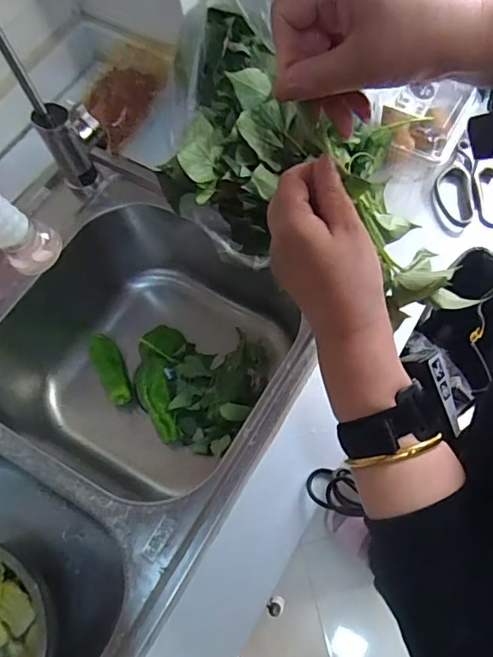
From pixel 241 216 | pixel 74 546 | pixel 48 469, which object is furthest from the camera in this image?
pixel 74 546

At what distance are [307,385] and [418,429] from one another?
8.83 inches

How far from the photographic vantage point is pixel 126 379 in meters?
0.711

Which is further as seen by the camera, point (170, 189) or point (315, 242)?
point (170, 189)

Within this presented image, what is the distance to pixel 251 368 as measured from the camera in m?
0.716

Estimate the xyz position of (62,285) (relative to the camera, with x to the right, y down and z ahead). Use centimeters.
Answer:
(-28.0, -6.2, 79.0)

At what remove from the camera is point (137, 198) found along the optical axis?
2.203 ft

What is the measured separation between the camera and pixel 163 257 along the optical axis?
28.82 inches

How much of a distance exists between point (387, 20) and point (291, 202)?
0.372 ft

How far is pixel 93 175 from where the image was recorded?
66.4 cm

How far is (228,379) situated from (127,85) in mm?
410

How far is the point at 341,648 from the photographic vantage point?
1170 mm

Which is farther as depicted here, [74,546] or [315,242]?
[74,546]

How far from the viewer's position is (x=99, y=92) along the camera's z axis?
0.693 m

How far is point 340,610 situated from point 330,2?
1.333 m

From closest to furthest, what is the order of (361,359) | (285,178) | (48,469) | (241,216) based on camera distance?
(361,359) → (285,178) → (48,469) → (241,216)

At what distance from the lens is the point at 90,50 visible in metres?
0.767

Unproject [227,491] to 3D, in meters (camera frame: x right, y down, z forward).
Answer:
(-0.018, 0.168, 0.494)

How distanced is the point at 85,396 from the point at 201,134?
397 mm

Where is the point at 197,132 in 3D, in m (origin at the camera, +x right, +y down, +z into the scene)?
(-0.049, -0.206, 0.547)

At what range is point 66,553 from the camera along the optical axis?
655 mm

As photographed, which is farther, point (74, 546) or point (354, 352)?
point (74, 546)

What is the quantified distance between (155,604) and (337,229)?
1.240 ft
